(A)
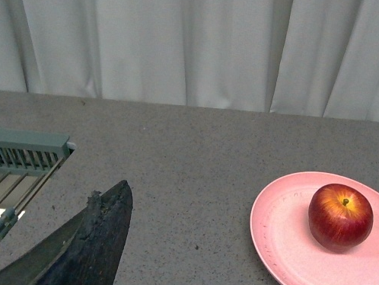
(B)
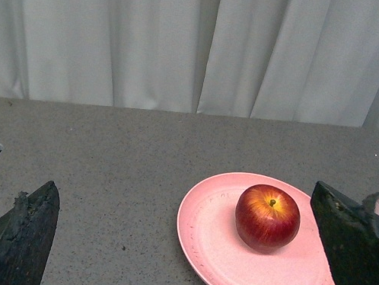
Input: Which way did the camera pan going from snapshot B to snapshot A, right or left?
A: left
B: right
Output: A
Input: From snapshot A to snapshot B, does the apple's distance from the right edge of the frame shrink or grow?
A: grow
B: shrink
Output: A
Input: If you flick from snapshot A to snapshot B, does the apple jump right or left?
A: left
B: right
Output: A
